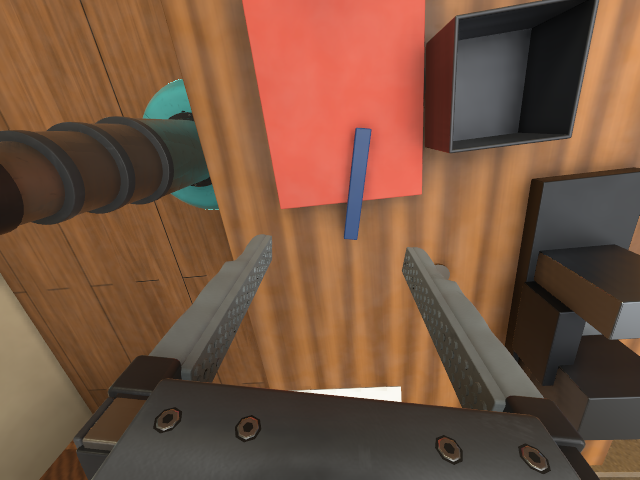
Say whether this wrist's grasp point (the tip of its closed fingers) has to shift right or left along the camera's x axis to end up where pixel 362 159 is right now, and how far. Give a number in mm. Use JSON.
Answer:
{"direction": "right", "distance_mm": 44}

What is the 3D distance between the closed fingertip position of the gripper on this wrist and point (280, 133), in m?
0.247

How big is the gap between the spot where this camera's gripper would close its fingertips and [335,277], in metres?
0.297

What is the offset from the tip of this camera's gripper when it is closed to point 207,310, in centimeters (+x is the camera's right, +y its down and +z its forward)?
(-5.0, 1.7, -7.2)

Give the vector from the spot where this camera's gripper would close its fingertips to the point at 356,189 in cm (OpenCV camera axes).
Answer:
(3.8, -7.6, 19.8)

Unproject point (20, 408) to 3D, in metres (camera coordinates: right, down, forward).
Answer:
(-1.618, 0.910, 1.474)

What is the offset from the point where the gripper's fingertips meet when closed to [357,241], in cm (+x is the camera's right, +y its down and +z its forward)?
(4.8, -0.6, 26.4)

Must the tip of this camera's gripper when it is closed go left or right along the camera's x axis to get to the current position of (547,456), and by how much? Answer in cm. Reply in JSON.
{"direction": "right", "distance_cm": 3.1}

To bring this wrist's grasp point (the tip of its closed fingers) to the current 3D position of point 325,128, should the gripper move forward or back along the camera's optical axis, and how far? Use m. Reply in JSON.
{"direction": "forward", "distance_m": 0.182}

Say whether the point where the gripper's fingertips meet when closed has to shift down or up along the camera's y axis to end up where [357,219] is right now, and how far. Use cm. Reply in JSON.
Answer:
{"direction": "up", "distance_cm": 3.7}

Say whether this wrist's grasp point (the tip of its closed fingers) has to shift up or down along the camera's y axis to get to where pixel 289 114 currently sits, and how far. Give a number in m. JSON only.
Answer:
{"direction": "up", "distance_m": 0.167}

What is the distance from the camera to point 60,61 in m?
1.040

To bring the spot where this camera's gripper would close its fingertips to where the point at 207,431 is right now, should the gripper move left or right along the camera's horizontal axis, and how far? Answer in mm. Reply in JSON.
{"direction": "left", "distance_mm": 31}

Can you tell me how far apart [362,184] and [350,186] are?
0.016 metres

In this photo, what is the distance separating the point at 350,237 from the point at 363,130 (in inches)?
5.64

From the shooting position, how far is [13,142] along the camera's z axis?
0.322 meters

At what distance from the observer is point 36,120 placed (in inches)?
44.51

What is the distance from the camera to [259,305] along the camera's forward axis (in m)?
0.491

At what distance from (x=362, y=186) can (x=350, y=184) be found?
1.6 centimetres

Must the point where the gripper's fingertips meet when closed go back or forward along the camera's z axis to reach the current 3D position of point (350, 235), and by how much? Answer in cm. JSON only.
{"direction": "forward", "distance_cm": 22.4}
